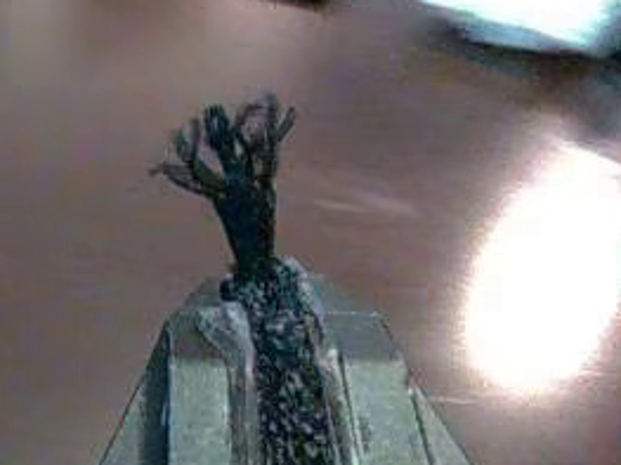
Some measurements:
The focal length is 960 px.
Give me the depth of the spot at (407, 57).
50.8cm.

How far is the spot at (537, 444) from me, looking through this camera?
27.0cm.

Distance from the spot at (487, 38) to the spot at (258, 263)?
46.2cm.

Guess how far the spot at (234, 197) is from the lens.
10.6cm.

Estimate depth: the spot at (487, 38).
53.7cm.

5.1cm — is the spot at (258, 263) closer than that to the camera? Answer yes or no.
No.

